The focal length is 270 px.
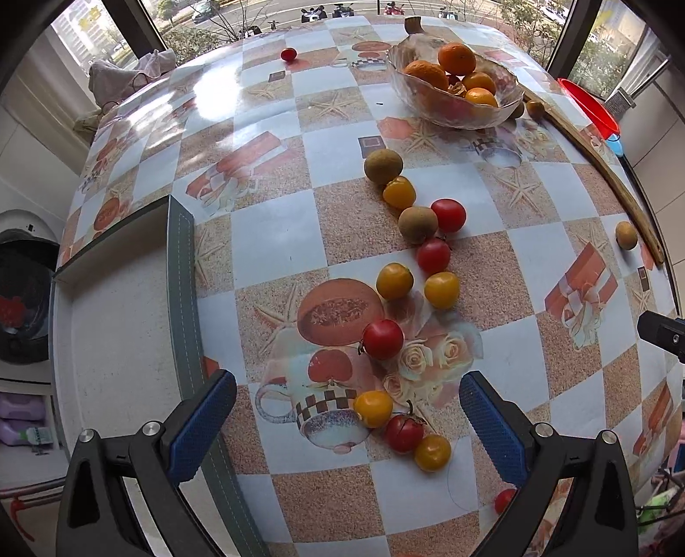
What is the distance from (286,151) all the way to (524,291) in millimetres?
214

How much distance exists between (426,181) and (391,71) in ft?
0.338

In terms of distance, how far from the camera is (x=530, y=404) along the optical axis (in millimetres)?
133

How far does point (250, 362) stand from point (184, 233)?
0.108 metres

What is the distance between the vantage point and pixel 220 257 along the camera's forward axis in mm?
183

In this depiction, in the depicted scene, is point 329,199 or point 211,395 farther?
point 329,199

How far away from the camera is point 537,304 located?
5.98 inches

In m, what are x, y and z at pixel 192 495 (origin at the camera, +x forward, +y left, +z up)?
(0.128, 0.115, -0.160)

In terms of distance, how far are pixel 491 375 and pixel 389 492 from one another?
99 mm

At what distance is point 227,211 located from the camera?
0.637 ft

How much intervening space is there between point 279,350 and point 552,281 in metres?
0.200

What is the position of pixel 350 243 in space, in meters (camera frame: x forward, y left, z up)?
(0.176, -0.005, 0.023)

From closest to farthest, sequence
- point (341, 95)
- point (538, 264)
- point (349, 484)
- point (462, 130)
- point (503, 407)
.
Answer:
point (503, 407), point (349, 484), point (538, 264), point (462, 130), point (341, 95)

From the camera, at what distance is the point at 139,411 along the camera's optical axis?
149 millimetres

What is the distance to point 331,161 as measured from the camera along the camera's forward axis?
198 mm

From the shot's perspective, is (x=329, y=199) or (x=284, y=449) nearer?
(x=284, y=449)

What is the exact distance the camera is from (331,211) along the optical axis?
18.5cm

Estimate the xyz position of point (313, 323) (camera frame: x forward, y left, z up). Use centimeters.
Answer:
(16.3, 1.8, -2.7)

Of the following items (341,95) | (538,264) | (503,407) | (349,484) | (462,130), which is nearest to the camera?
(503,407)

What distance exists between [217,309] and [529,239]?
235 millimetres

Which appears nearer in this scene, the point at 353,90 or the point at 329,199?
the point at 329,199

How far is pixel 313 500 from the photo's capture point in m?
0.129

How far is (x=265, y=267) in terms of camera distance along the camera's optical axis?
0.581 ft
